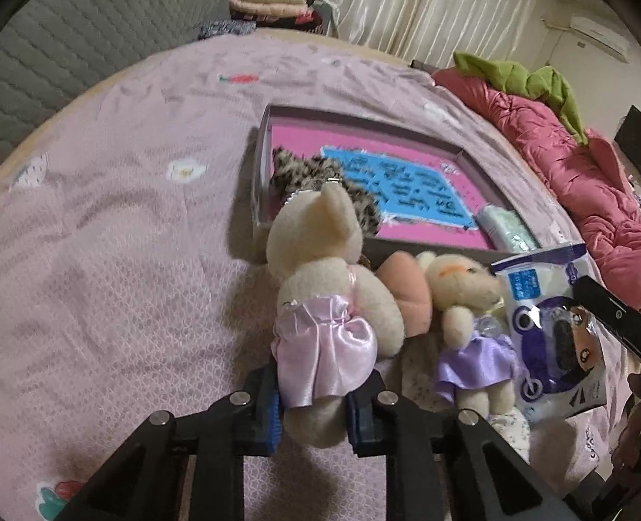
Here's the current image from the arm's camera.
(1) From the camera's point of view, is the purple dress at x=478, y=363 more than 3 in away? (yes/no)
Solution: Yes
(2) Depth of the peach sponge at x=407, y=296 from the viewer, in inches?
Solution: Approximately 5.0 in
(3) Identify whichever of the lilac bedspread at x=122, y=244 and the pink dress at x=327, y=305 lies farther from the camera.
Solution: The lilac bedspread
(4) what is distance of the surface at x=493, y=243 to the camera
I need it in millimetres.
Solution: Approximately 245 mm
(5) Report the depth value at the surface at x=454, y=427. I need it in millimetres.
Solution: Approximately 60 mm
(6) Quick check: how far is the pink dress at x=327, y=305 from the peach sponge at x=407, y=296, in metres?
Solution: Approximately 0.055 m
